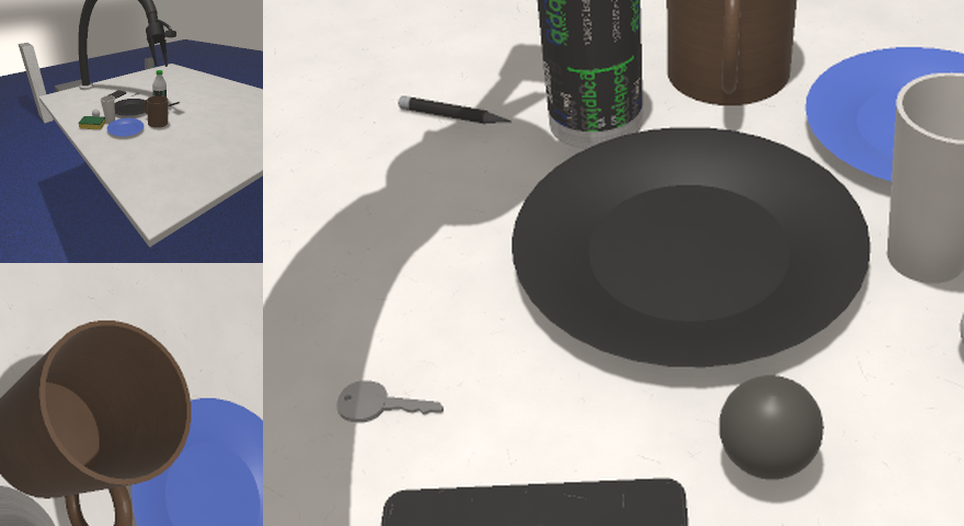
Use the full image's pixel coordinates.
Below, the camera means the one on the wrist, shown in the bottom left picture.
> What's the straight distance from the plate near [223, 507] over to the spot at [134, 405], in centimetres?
14.1 cm.
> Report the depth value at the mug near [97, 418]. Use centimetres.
38.0 cm.
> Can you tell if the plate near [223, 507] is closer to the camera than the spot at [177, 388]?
No.
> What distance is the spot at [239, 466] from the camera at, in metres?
0.440 m.
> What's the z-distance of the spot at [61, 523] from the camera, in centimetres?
35.1 cm.
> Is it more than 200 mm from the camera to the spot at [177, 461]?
Yes.
